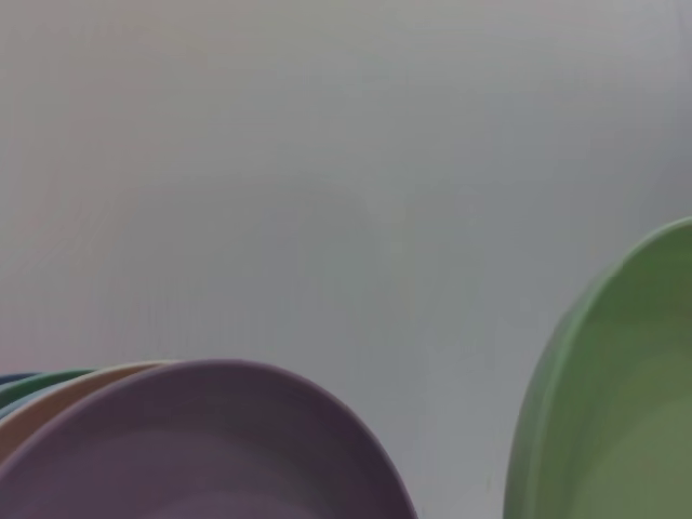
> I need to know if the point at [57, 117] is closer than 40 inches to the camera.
yes
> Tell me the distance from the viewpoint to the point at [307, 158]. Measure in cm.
51 centimetres
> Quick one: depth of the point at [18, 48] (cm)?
43 centimetres
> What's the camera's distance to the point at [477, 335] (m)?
0.55 metres
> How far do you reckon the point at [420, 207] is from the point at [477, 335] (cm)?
12 centimetres
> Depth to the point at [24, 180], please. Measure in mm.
425 millimetres
